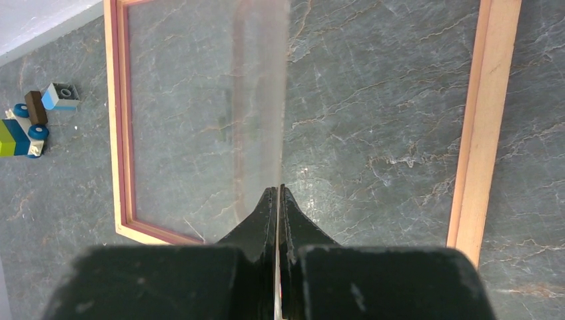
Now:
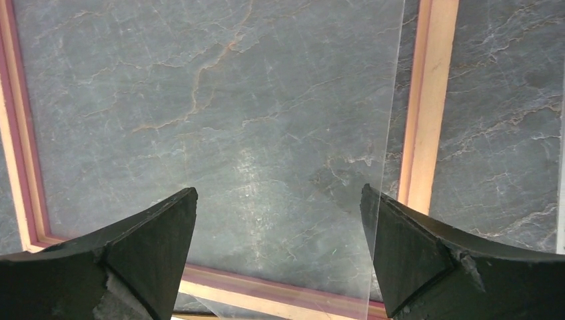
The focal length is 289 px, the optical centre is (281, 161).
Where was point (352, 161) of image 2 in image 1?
[393, 161]
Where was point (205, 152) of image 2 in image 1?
[259, 151]
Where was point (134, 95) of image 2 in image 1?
[204, 101]
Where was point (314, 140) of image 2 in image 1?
[357, 141]
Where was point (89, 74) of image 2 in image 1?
[171, 84]
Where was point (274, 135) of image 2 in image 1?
[320, 136]
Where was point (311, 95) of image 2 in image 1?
[355, 98]
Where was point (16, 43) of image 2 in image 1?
[124, 62]
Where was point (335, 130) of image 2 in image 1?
[378, 132]
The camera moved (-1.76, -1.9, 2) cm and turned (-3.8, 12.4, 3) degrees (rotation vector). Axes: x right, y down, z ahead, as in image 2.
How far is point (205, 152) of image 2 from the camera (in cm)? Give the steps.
In image 1: (259, 151)
Lens distortion: small
Corrected for the turn = (259, 151) rotated by (3.8, -12.4, -3) degrees = (193, 134)
Parallax in y = 134 - 152 = -18 px
Pixels from centre = 134 - 161 = -27 px
Depth = (focal length · move down - pixels from centre · move ahead) / parallax = (289 · (-1.9) - (-27) · 2) / (-18) = (-549.1 - (-54)) / (-18) = -495.1 / (-18) = 27.5 cm
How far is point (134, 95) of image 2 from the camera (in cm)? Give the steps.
In image 1: (204, 101)
Lens distortion: small
Corrected for the turn = (204, 101) rotated by (3.8, -12.4, -3) degrees = (126, 81)
Parallax in y = 81 - 95 = -14 px
Pixels from centre = 81 - 161 = -80 px
Depth = (focal length · move down - pixels from centre · move ahead) / parallax = (289 · (-1.9) - (-80) · 2) / (-14) = (-549.1 - (-160)) / (-14) = -389.1 / (-14) = 27.8 cm
